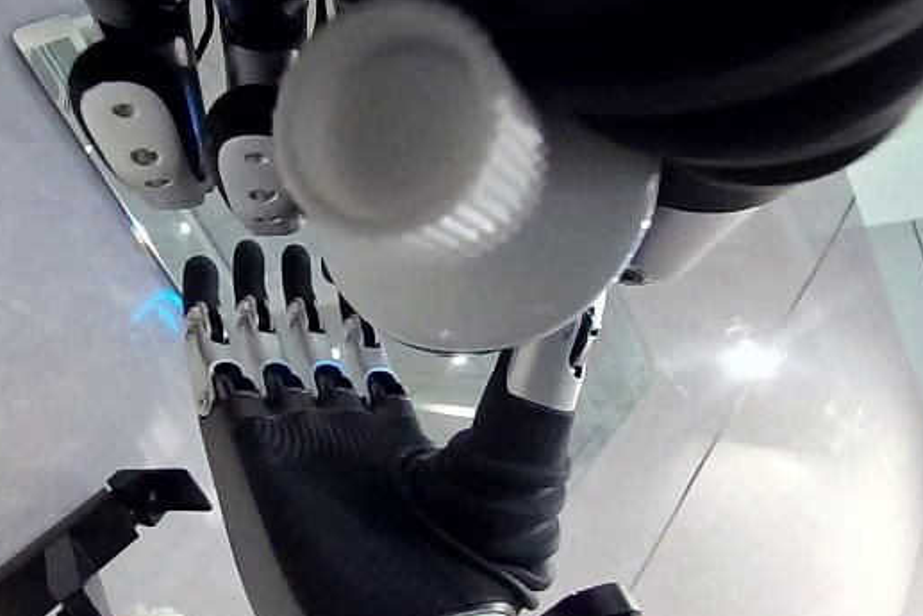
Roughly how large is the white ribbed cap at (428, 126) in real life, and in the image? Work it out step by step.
Physical span ≈ 3.2 cm
Opposite edges: (276, 104), (543, 144)
Apparent span = √((543 − 276)² + (144 − 104)²) = 270 px
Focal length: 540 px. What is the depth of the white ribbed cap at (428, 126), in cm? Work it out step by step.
Distance from the camera = focal length × physical span / apparent span = 540 × 3.2 / 270 = 6.4 cm
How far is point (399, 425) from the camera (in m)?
0.167
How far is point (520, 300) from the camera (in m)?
0.072
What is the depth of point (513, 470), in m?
0.145
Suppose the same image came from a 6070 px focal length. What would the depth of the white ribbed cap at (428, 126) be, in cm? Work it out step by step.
Distance from the camera = focal length × physical span / apparent span = 6070 × 3.2 / 270 = 71.9 cm
